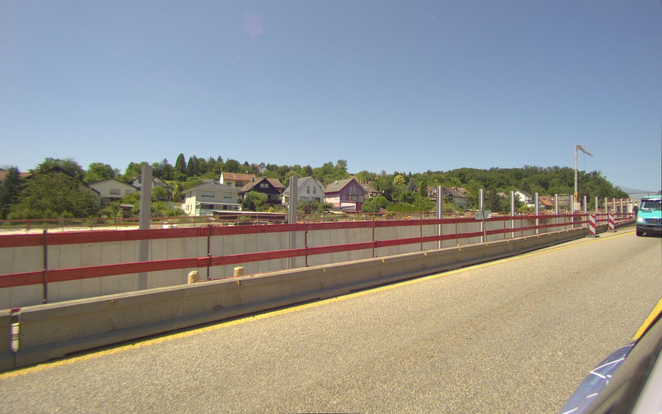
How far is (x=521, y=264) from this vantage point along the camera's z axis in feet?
29.6

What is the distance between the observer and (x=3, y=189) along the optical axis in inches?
2115

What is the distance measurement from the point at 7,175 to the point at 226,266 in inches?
1871

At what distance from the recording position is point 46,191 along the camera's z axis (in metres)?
49.3

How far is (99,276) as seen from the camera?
26571 millimetres

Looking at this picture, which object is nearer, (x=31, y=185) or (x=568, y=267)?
(x=568, y=267)

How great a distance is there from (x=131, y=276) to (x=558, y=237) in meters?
29.4

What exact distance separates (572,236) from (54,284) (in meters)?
32.6

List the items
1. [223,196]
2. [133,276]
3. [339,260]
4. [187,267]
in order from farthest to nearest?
1. [223,196]
2. [339,260]
3. [187,267]
4. [133,276]

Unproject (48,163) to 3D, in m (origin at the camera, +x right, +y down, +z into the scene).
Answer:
(-47.83, -6.50, 58.82)

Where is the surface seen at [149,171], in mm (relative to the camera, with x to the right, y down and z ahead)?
(-4959, -839, 9609)

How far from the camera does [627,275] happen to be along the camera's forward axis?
295 inches

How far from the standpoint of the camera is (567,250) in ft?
39.0

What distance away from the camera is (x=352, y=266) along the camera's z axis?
42626 millimetres

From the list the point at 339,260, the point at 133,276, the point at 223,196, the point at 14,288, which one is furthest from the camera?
the point at 223,196

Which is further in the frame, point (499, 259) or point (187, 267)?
point (187, 267)

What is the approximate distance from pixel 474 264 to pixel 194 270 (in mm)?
27804

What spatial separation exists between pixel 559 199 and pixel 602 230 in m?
12.3

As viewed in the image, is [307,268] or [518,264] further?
[307,268]

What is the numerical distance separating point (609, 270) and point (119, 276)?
1202 inches

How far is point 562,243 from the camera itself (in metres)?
14.2

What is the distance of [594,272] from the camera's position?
7.84 m

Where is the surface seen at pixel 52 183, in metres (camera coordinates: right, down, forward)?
(-40.69, -2.83, 50.81)
